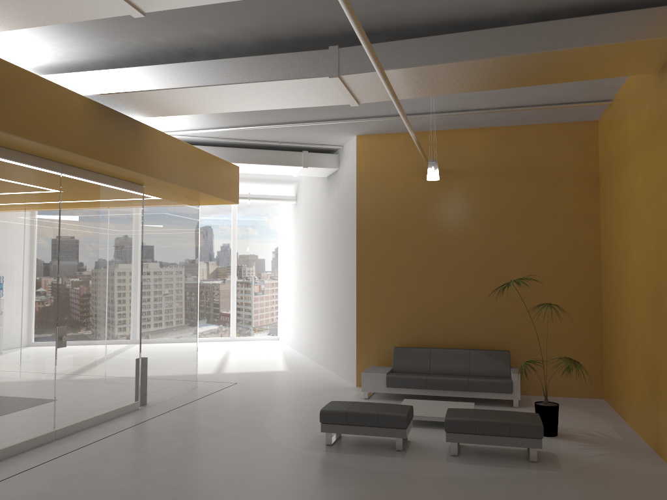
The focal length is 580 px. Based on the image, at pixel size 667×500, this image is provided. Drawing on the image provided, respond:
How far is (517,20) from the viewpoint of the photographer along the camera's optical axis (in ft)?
19.0

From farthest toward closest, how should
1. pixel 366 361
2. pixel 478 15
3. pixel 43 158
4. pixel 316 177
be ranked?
1. pixel 316 177
2. pixel 366 361
3. pixel 43 158
4. pixel 478 15

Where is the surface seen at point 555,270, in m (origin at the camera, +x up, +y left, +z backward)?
(-0.34, -3.64, -9.46)

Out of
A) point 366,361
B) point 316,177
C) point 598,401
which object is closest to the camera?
point 598,401

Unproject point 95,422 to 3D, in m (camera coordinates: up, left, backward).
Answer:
(-2.24, 3.08, -7.48)

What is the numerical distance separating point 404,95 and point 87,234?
14.2 ft

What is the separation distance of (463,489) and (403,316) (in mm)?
4942

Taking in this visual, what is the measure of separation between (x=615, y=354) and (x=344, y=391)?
13.9ft

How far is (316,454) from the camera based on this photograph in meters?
6.25

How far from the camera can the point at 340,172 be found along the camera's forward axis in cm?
1140

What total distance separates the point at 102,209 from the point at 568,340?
7.36 metres

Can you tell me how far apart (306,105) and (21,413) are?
15.6 feet

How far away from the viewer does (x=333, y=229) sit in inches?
469

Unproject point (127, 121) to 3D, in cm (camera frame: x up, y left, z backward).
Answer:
(165, 263, -741)

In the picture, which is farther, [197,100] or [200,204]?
[200,204]

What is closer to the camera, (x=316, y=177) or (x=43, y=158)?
(x=43, y=158)

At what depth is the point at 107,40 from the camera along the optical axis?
6316mm

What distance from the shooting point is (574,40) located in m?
5.42

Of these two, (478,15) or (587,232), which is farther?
(587,232)

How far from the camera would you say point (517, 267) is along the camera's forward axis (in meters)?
9.63

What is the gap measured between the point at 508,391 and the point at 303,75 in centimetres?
547

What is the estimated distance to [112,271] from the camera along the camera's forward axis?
25.8 ft

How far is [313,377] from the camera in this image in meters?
11.2
